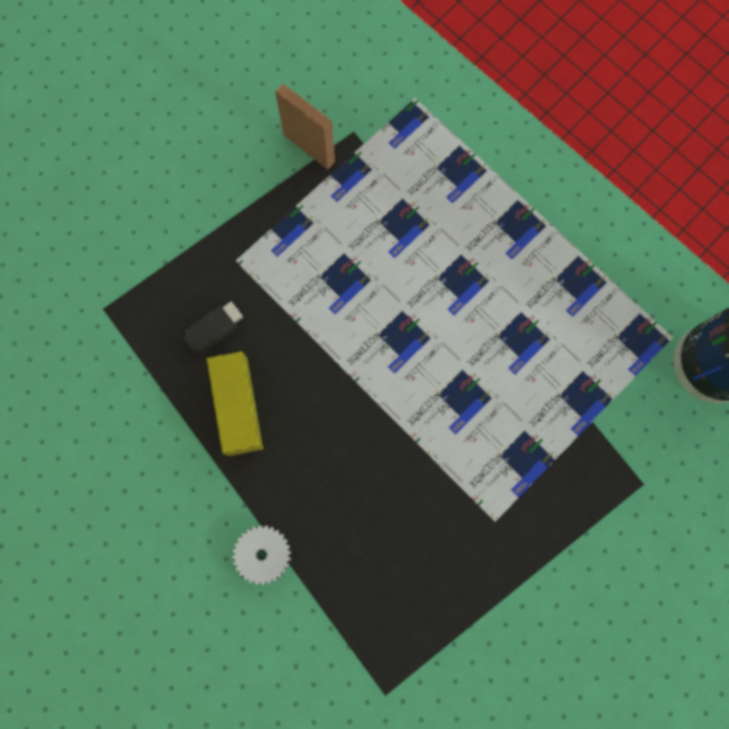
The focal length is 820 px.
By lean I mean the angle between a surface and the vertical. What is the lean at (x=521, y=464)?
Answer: approx. 90°
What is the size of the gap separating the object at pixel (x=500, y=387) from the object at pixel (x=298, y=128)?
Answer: approx. 5 mm
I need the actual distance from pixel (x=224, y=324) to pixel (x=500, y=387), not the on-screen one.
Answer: approx. 227 mm
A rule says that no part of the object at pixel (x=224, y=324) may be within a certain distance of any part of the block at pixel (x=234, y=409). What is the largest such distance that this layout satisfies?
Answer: approx. 12 mm
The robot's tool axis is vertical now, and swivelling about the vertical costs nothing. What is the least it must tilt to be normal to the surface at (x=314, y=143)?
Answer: approx. 90°
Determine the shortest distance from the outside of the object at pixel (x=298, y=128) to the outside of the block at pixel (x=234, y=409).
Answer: approx. 175 mm
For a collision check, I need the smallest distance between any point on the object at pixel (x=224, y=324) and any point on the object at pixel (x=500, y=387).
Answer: approx. 28 mm
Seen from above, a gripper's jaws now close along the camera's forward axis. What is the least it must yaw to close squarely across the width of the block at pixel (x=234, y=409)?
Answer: approx. 79°
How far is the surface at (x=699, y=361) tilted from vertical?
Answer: approx. 0°
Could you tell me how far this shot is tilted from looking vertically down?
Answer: approx. 11°
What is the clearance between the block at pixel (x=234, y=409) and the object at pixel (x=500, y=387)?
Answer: approx. 50 mm
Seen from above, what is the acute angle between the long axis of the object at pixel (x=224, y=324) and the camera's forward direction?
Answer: approx. 50°
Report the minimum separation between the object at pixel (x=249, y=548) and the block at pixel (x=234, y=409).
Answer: approx. 58 mm
